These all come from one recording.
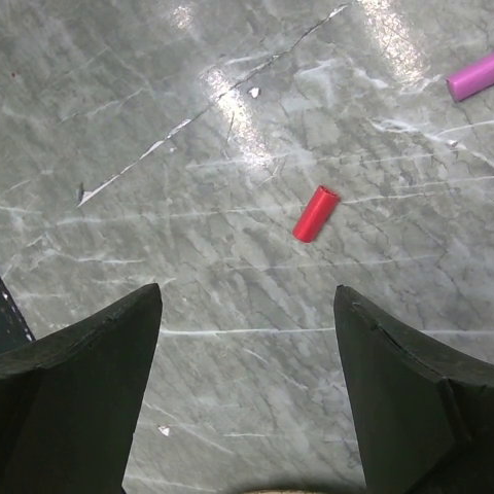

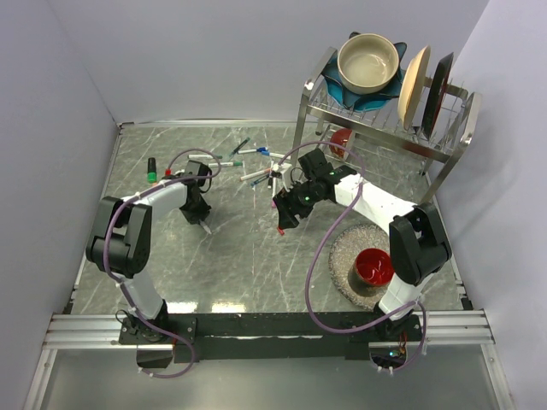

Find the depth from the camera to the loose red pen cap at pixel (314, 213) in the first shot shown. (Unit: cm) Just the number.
21.6

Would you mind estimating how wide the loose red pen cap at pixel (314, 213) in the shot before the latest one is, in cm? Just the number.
1.3

